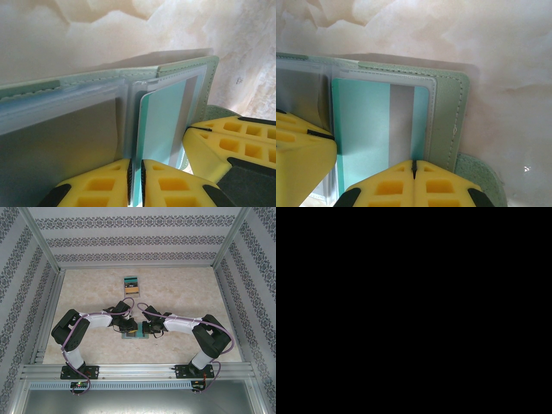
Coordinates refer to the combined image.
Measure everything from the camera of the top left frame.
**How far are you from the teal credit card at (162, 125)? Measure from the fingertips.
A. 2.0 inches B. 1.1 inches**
B

